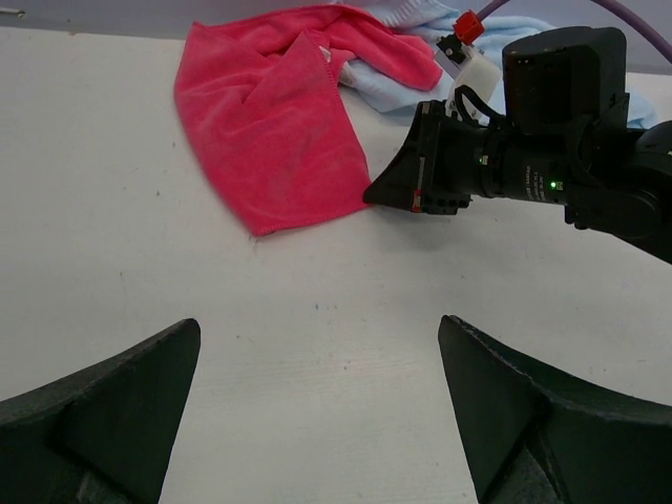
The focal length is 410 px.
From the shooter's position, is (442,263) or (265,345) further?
(442,263)

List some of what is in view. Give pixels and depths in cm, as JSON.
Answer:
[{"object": "blue towel", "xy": [383, 82], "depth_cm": 50.7}]

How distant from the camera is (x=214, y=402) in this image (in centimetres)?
34.7

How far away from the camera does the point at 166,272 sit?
38.6 cm

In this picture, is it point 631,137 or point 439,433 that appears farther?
point 439,433

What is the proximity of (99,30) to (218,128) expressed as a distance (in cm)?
23.4

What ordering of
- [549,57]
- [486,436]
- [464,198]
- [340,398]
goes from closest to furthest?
[486,436] < [549,57] < [340,398] < [464,198]

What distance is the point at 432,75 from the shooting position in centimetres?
51.0

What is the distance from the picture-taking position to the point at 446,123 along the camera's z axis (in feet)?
1.147

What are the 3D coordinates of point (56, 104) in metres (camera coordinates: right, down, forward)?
(-0.311, -0.164, 0.439)

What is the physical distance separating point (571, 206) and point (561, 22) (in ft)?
1.484

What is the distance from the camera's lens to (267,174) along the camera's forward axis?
0.429 meters

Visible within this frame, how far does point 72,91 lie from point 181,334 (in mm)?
454

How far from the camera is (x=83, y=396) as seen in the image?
0.081 metres

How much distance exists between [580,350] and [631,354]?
0.201 ft

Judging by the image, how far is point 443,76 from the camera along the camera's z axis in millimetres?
539

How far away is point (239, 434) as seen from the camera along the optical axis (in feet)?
1.119

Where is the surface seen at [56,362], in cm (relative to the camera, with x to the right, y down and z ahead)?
(-24.1, 9.0, 34.0)
